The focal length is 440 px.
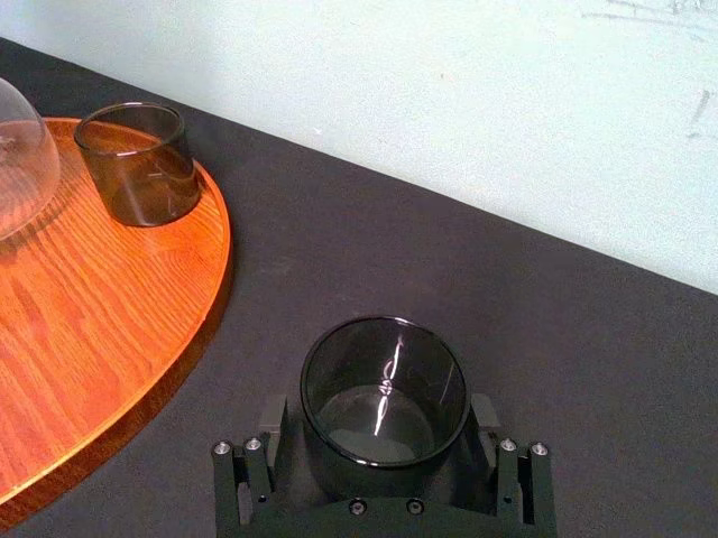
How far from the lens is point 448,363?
0.601 feet

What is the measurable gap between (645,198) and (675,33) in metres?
0.10

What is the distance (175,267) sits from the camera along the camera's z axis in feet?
0.91

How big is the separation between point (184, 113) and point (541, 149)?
12.94 inches

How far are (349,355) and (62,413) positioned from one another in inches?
5.53

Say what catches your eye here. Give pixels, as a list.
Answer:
- glass (384, 391)

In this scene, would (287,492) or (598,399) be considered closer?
(287,492)

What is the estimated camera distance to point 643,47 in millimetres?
243

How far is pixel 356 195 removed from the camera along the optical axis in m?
0.35

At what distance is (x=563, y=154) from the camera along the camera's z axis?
29.8cm

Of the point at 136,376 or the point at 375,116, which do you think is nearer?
the point at 136,376

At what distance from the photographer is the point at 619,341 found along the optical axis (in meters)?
0.26

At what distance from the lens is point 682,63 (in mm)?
239

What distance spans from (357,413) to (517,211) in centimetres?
21.7

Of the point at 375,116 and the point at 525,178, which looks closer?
the point at 525,178

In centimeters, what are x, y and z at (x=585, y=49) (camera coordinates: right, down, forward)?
(13.1, -13.3, 25.6)

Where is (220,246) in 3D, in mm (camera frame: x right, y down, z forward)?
(-93, -20, 292)

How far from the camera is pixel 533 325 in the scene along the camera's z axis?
0.875ft
